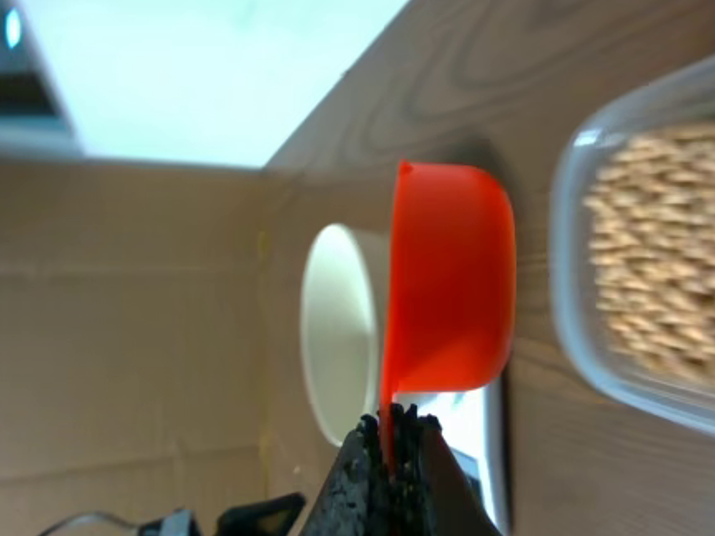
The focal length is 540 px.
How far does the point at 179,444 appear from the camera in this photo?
1.119 metres

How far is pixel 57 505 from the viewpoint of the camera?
1.054 meters

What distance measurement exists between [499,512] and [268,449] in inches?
33.05

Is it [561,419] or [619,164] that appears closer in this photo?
[619,164]

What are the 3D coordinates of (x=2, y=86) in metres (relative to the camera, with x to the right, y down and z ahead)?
(-0.568, -0.291, 0.881)

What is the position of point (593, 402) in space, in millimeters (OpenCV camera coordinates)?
(136, 78, 303)

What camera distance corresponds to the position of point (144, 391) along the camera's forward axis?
1.103 m

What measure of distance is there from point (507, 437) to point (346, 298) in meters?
0.185

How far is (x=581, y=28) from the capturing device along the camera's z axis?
1.021 feet

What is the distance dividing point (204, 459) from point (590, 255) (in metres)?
1.081

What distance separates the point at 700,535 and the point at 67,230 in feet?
3.668

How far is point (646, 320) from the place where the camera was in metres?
0.201

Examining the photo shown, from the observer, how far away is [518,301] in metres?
0.366

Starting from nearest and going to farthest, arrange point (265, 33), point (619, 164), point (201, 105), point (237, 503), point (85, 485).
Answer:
point (619, 164) < point (265, 33) < point (201, 105) < point (85, 485) < point (237, 503)

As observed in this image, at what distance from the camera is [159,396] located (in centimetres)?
111.1

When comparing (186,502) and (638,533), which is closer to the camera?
(638,533)

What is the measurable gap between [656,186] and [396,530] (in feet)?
0.598

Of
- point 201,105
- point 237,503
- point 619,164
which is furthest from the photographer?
point 237,503

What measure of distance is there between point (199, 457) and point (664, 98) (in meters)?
1.139

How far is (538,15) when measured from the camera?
347 mm

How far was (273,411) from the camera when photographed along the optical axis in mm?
1078

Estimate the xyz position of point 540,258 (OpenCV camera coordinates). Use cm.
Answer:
(11.9, -0.6, 34.4)

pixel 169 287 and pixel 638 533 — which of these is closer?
pixel 638 533
